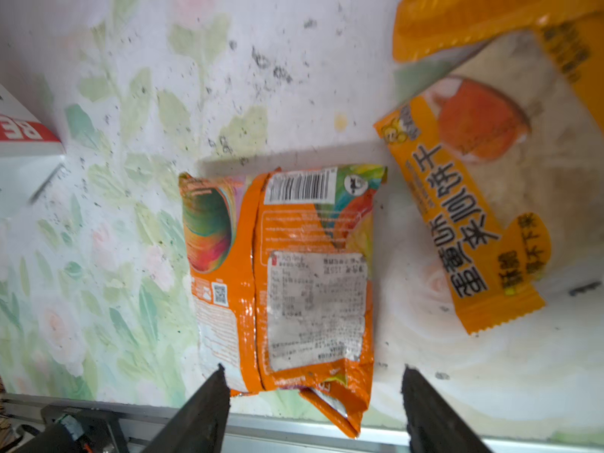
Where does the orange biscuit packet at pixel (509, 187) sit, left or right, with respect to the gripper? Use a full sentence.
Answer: To center on the orange biscuit packet at pixel (509, 187), the arm must translate right.
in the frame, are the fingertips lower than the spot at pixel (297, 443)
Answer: No.
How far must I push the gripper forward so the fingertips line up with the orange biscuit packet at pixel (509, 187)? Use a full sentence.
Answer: Measured along the approach axis, the fingertips are short of the orange biscuit packet at pixel (509, 187) by 3.4 centimetres.
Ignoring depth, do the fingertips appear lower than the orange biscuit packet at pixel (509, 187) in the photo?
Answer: Yes.
